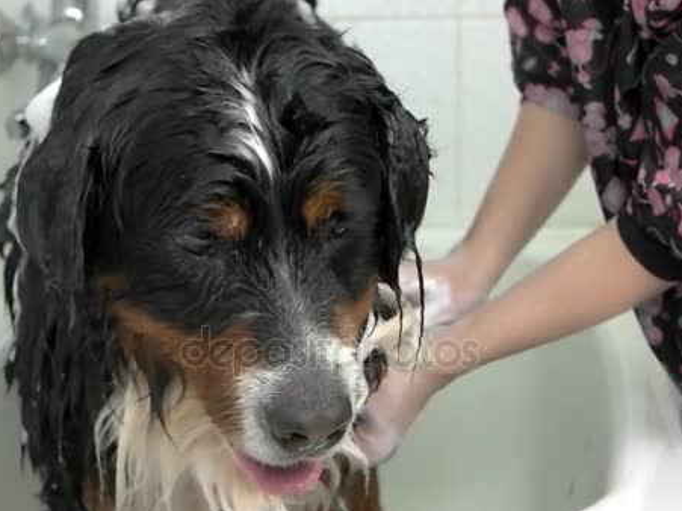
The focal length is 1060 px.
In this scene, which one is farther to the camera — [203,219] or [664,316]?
[664,316]

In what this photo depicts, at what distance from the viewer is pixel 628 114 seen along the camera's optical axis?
108cm

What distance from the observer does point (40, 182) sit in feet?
2.81

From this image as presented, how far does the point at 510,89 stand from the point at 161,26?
0.91 m

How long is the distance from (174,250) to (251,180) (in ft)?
0.30

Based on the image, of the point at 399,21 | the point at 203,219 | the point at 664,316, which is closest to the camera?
the point at 203,219

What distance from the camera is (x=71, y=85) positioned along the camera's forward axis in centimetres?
95

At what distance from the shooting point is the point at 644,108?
1.01 metres

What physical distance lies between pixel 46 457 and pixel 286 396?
0.35 m

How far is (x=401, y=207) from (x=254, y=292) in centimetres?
17

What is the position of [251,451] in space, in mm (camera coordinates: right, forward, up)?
(-75, 893, -165)

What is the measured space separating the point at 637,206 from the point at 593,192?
0.82 meters

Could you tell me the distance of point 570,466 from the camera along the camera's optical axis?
1.36m

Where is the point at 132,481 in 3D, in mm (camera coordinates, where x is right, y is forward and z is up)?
(-209, 1062, -227)

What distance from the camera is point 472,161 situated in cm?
180

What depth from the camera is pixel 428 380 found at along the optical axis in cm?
112

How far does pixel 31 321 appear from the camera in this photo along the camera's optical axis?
1.00 m

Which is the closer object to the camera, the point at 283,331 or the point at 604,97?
the point at 283,331

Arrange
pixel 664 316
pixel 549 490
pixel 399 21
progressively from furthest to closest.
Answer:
pixel 399 21, pixel 549 490, pixel 664 316

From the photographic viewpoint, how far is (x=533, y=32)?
4.04 ft

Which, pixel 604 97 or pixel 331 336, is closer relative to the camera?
pixel 331 336

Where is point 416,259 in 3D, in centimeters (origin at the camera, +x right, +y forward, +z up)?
(7, 101, 0)

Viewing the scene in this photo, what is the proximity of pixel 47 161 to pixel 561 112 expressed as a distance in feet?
2.12
